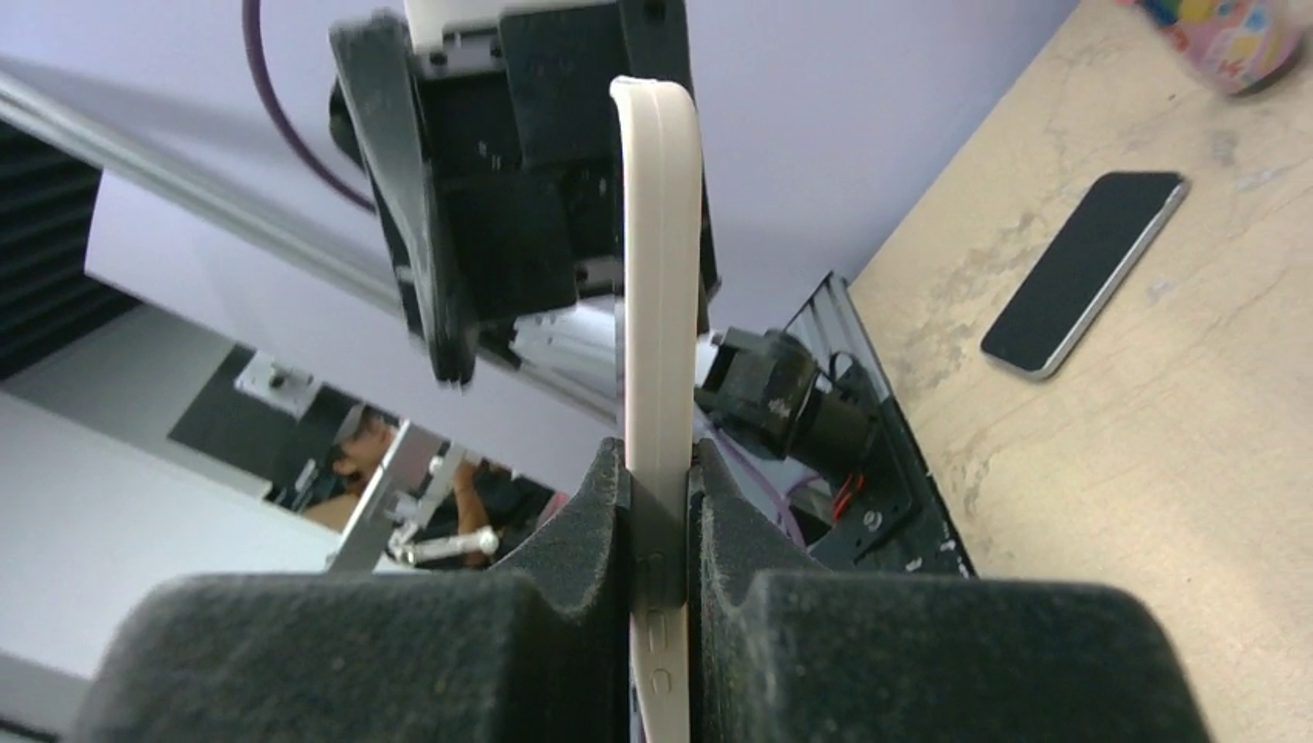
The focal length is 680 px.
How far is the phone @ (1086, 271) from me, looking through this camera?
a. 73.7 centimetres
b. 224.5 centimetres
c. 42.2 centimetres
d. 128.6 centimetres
c. 42.2 centimetres
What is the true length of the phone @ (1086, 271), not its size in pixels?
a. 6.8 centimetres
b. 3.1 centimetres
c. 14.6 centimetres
c. 14.6 centimetres
